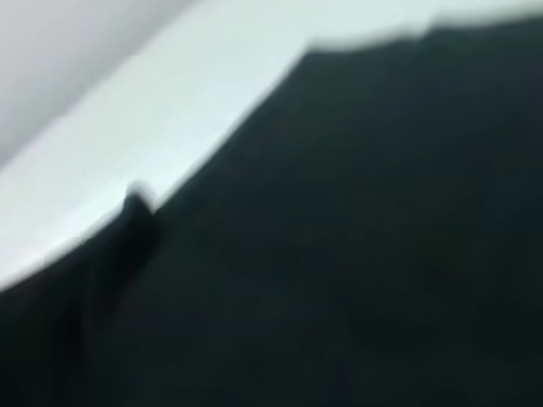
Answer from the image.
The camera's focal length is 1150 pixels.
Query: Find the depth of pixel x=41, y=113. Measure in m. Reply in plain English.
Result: In camera coordinates, pixel x=41, y=113 has a depth of 1.018 m.
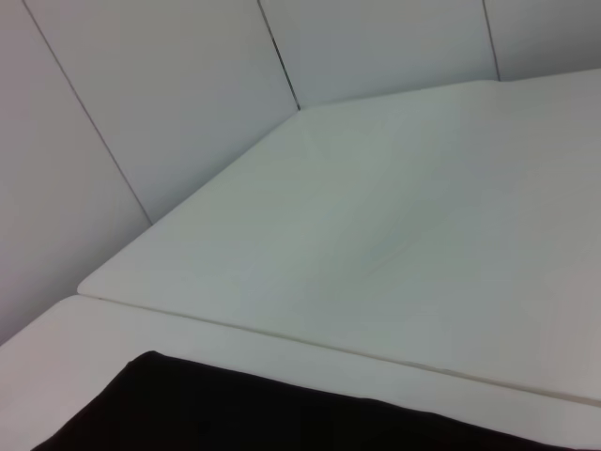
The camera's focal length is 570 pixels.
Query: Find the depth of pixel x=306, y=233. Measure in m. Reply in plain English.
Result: In camera coordinates, pixel x=306, y=233 has a depth of 0.699 m.
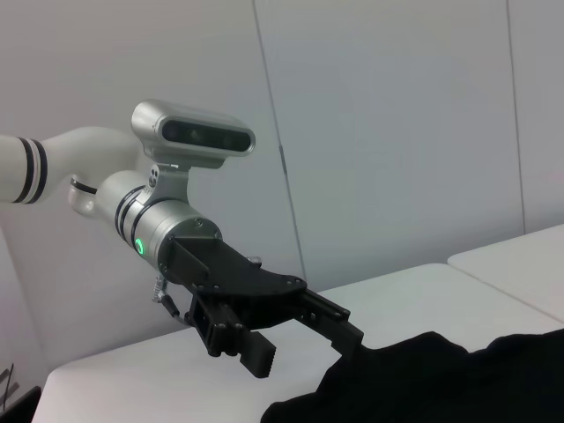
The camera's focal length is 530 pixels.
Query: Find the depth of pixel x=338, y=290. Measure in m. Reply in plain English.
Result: In camera coordinates, pixel x=338, y=290 has a depth of 0.804 m.
